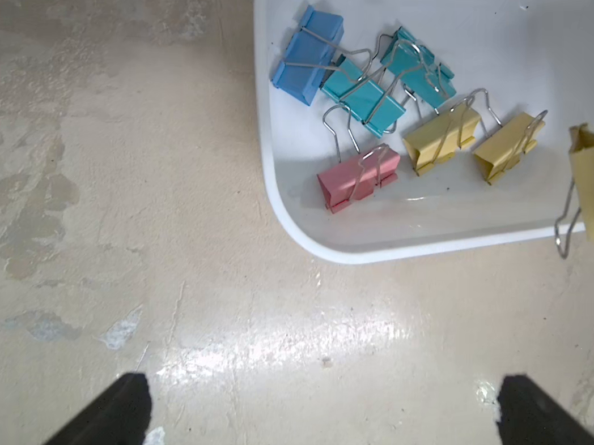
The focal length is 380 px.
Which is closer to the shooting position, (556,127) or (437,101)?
(437,101)

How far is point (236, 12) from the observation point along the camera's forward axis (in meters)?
0.221

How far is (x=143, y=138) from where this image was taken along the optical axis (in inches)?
8.82

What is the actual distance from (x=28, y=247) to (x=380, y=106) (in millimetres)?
214

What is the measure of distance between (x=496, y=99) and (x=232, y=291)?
22.5 centimetres

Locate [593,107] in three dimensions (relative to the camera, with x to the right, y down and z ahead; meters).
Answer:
(0.212, -0.077, 0.248)

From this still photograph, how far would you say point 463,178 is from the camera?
26.8 cm

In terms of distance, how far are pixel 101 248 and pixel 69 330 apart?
0.153 ft

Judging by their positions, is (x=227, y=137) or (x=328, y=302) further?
(x=328, y=302)

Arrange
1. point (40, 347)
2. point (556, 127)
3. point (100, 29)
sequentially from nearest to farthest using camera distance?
point (100, 29) < point (40, 347) < point (556, 127)

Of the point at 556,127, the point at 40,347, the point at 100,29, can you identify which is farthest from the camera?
the point at 556,127

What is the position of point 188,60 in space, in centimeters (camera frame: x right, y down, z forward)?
(-6.3, -9.0, 22.1)

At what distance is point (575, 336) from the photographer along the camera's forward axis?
32.3 centimetres

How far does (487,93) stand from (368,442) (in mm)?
253

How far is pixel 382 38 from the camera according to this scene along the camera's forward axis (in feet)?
0.770

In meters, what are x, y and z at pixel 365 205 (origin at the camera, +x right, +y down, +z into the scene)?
(0.047, -0.012, 0.253)

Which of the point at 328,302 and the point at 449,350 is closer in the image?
the point at 328,302

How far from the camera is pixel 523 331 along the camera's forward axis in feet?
1.011

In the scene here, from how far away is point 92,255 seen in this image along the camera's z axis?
23.0cm

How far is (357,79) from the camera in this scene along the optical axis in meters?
0.224

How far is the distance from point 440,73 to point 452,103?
2.4 centimetres

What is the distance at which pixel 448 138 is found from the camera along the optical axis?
0.794 feet

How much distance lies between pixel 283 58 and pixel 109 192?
0.123 meters
